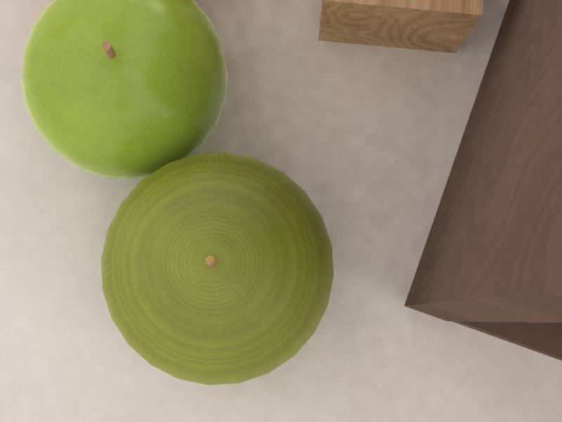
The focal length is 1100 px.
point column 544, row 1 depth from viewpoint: 30 cm
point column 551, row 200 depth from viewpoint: 20 cm
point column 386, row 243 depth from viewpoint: 38 cm
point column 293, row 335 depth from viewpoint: 32 cm
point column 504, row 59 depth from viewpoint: 34 cm
